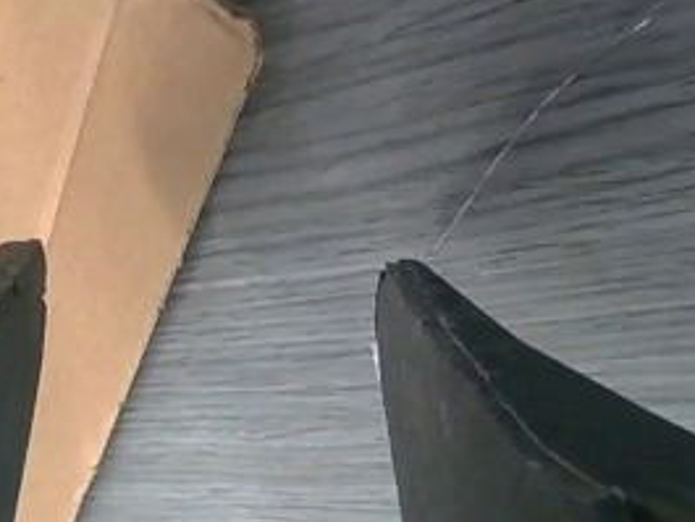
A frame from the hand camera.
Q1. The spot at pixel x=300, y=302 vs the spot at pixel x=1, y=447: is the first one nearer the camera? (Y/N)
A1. N

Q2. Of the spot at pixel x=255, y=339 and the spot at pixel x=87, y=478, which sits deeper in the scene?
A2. The spot at pixel x=87, y=478

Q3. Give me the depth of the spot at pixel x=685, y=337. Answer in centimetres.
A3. 15 cm

